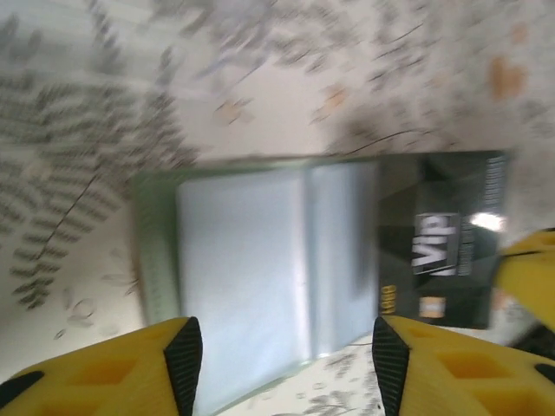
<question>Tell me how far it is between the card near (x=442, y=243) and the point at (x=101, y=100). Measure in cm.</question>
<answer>roughly 14.8 centimeters</answer>
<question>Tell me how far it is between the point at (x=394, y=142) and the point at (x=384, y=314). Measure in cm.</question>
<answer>roughly 10.0 centimeters</answer>
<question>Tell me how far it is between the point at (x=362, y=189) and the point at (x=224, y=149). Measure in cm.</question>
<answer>roughly 8.3 centimeters</answer>
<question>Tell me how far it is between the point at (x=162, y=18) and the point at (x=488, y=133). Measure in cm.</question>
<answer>roughly 26.7 centimeters</answer>
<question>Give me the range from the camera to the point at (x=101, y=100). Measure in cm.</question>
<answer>roughly 10.9 centimeters</answer>
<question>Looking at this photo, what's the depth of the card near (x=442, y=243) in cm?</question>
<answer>roughly 15.3 centimeters</answer>
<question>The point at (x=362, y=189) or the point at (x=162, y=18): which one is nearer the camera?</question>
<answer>the point at (x=162, y=18)</answer>
